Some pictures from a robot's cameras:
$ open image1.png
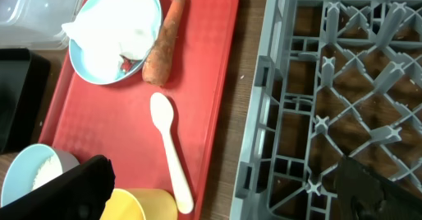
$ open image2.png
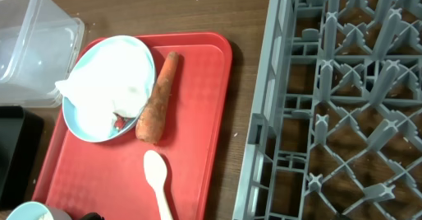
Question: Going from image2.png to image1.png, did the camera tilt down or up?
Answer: down

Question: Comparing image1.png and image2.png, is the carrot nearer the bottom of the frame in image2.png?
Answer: yes

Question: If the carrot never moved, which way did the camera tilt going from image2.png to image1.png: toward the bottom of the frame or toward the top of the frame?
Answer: toward the bottom of the frame

